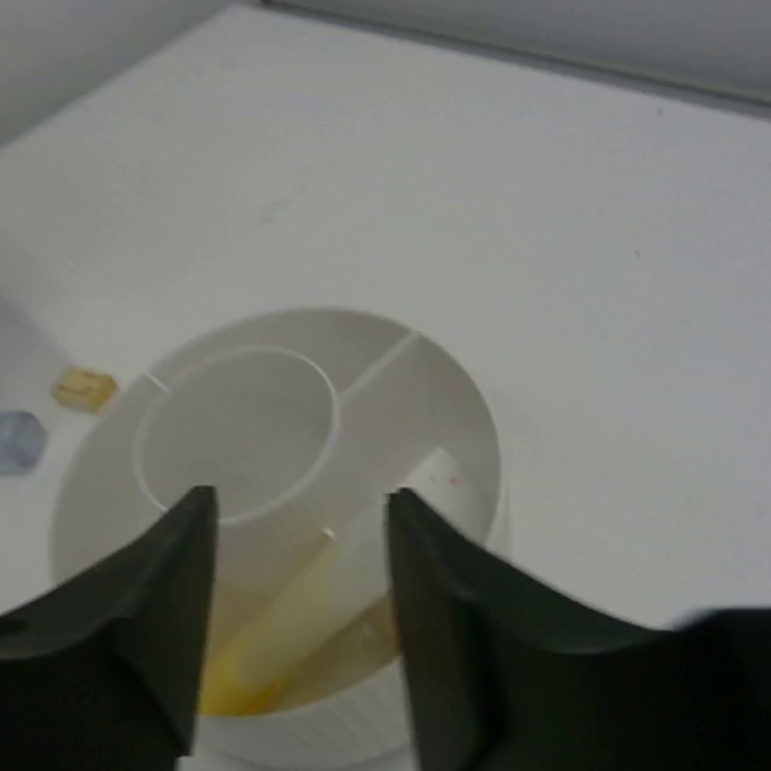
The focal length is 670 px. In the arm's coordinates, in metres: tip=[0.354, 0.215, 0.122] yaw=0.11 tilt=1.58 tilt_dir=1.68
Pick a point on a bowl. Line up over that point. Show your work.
Bowl: at (301, 731)
Where the gripper would land: (397, 699)
Gap right in the image ≈ -0.016 m
Gap up in the image ≈ -0.029 m
Image right, in the arm's axes = (cos(yaw), sin(yaw)) = (cos(0.11), sin(0.11)) = (0.994, 0.110)
Image up, in the arm's axes = (-sin(yaw), cos(yaw)) = (-0.110, 0.994)
Move = gap right · image right + gap up · image up = -0.016 · (0.994, 0.110) + (-0.029) · (-0.110, 0.994) = (-0.013, -0.031) m
Goal = tip + move = (0.354, 0.215) + (-0.013, -0.031) = (0.341, 0.184) m
Distance to move = √((-0.013)² + (-0.031)²) = 0.034 m
Lined up already (within 0.02 m)? 0.034 ≥ 0.02, so no
